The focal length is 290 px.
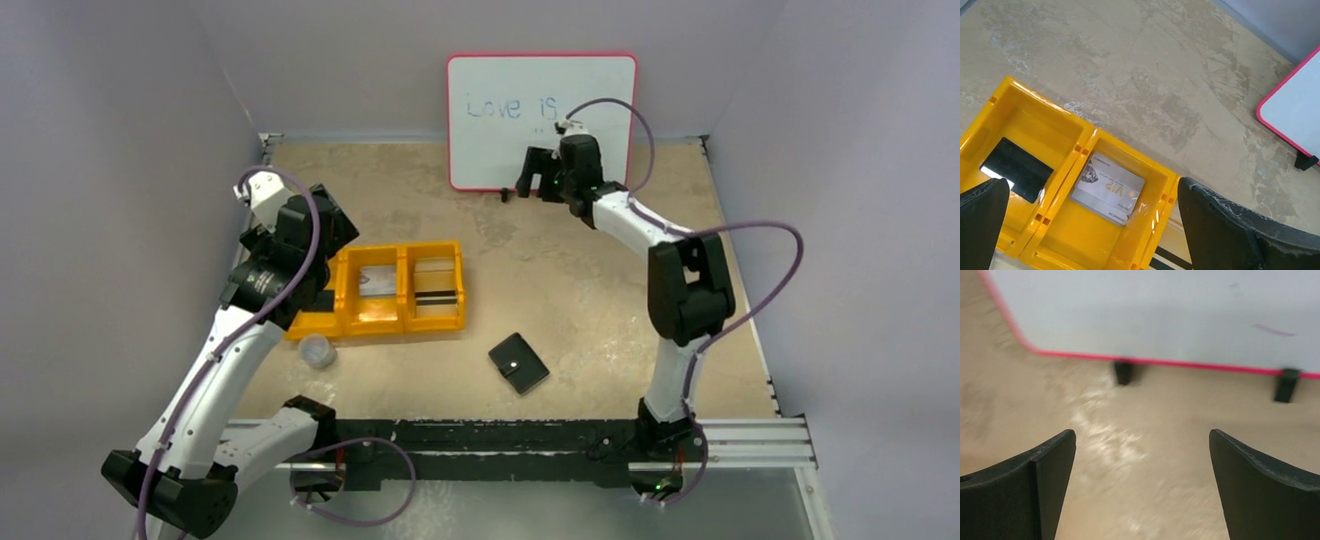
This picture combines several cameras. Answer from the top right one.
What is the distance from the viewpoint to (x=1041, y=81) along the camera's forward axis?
0.408 m

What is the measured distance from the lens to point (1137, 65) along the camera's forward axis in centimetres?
47.3

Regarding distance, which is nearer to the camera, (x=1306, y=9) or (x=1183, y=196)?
(x=1183, y=196)

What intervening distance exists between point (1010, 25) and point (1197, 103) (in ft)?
1.065

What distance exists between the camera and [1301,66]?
0.467 meters

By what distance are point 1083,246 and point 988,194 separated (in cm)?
29.2

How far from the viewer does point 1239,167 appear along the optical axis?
49.9 cm

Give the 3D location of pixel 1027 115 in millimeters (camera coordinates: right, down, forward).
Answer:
(-157, -27, 382)

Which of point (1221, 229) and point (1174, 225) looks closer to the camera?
point (1221, 229)

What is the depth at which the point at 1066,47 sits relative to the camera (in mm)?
434

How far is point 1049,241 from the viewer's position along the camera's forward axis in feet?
1.192

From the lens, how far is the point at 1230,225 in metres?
0.091

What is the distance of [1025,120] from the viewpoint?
38.0 centimetres

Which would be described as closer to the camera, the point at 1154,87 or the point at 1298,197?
the point at 1154,87

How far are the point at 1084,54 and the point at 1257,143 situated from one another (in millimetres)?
336

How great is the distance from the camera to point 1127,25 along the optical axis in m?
0.484

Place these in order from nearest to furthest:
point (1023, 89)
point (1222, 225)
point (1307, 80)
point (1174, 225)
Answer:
1. point (1222, 225)
2. point (1023, 89)
3. point (1174, 225)
4. point (1307, 80)

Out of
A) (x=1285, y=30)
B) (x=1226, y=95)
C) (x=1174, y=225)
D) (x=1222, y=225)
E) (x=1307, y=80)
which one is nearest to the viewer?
(x=1222, y=225)

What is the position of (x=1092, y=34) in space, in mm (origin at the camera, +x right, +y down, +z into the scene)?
(-78, -163, 456)

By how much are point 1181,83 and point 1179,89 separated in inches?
0.55

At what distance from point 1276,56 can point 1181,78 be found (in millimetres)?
227

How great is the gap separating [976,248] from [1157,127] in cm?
37.2

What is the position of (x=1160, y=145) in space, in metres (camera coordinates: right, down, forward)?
(0.031, 0.016, 0.455)
